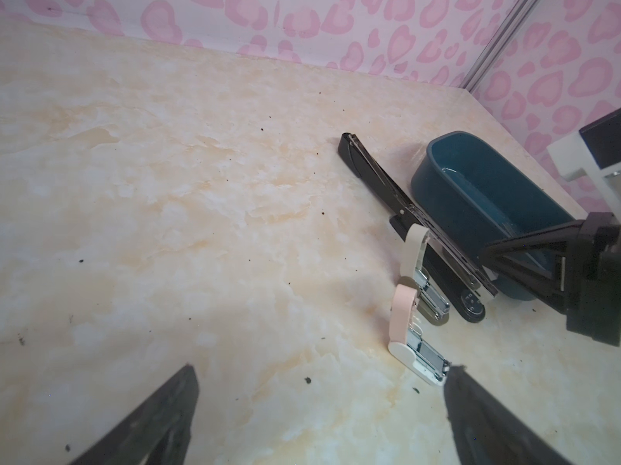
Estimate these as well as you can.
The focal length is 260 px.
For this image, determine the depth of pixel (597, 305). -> Around 17.5 centimetres.
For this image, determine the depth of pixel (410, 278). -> Around 27.6 centimetres.
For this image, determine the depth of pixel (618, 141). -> Around 16.5 centimetres.
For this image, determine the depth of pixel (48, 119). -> Around 28.8 centimetres.
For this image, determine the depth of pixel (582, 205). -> Around 58.4 centimetres.
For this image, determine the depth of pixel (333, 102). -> Around 47.7 centimetres.
